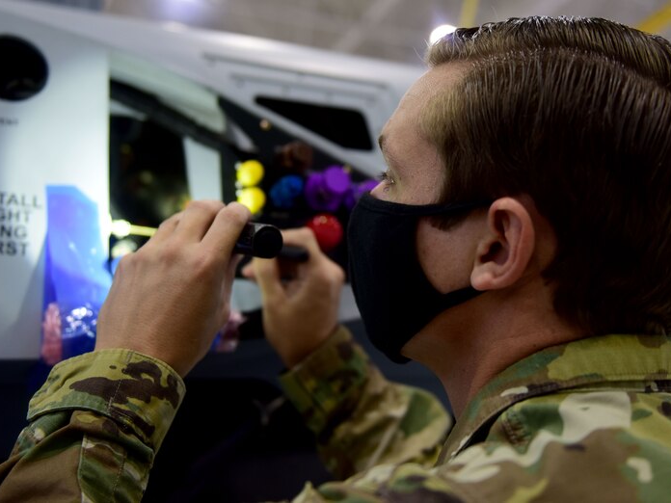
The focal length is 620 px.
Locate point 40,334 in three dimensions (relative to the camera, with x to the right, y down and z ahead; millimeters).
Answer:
(-368, 104, 789)

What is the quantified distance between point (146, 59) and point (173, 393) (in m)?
0.63

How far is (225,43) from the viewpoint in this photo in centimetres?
121

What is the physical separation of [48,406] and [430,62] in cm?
51

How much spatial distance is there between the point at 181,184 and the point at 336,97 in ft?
1.32

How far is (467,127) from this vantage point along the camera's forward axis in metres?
0.58

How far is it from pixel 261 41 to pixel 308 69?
117 mm

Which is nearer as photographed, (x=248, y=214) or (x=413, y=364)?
(x=248, y=214)

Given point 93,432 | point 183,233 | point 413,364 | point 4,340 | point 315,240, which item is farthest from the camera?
point 413,364

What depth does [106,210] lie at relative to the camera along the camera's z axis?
2.71ft

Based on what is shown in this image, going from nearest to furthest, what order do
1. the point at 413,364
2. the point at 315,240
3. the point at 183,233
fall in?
the point at 183,233
the point at 315,240
the point at 413,364

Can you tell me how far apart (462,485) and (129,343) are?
332mm

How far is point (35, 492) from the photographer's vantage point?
496 millimetres

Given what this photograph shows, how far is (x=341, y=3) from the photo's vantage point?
4391mm

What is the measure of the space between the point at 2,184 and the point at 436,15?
414 centimetres

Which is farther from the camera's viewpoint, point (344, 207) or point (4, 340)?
point (344, 207)

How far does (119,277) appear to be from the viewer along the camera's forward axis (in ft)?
2.11

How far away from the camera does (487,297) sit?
1.91ft

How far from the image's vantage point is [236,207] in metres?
0.68

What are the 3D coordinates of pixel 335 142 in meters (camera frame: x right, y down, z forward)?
(0.00, -0.23, 1.31)

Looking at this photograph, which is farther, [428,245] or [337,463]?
[337,463]

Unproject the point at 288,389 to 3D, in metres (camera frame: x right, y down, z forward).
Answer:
(-0.07, 0.21, 0.96)

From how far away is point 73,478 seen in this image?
50 centimetres
